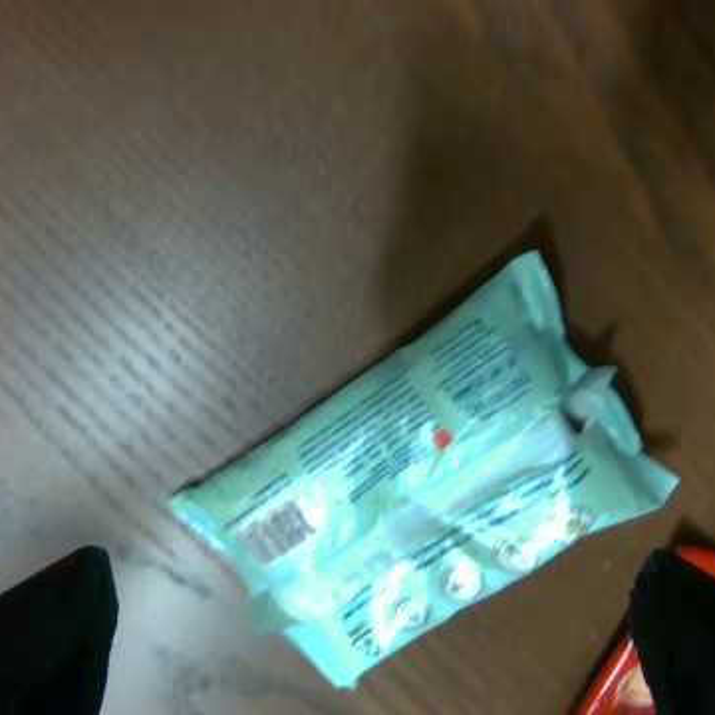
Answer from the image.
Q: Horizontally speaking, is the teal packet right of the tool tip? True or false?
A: true
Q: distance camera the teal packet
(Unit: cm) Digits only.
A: 18.4
